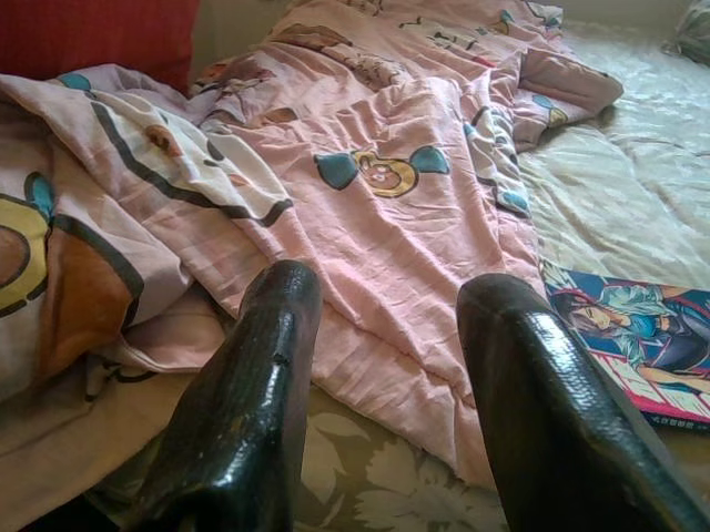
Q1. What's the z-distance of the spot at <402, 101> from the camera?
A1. The depth is 54.7 centimeters.

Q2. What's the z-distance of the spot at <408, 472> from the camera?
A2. The depth is 29.8 centimeters.

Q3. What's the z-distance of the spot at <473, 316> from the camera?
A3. The depth is 9.4 centimeters.

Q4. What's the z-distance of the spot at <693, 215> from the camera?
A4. The depth is 56.5 centimeters.

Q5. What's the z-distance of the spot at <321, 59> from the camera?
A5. The depth is 75.4 centimeters.

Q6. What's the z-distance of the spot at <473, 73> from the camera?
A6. The depth is 80.3 centimeters.

